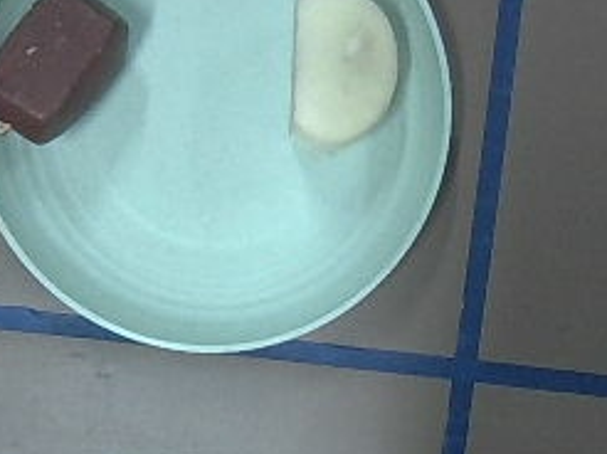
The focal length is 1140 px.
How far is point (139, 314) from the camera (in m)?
0.489
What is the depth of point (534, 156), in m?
0.497
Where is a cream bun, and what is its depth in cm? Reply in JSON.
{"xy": [346, 65], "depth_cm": 45.5}
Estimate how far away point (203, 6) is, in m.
0.488
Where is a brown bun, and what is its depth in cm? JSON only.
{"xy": [48, 60], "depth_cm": 45.1}
